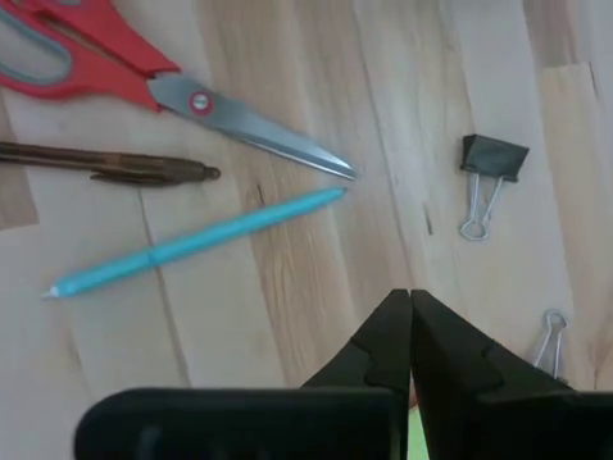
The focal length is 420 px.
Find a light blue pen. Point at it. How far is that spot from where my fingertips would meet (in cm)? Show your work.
Where the fingertips would meet: pixel (409, 303), depth: about 10.9 cm
Light blue pen: pixel (195, 244), depth: about 19.7 cm
Forward = object depth - fingertip depth = 19.7 - 10.9 = 8.8 cm
Right of the fingertips: about -9.3 cm
Down from the fingertips: about -1.3 cm
Total distance = sqrt(forward^2 + right^2 + down^2) = sqrt(8.8^2 + (-9.3)^2 + (-1.3)^2) = 12.9 cm
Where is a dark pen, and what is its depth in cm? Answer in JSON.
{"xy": [86, 162], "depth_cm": 18.7}
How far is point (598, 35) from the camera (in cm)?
24.9
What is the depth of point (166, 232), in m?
0.199
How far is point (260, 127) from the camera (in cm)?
20.4
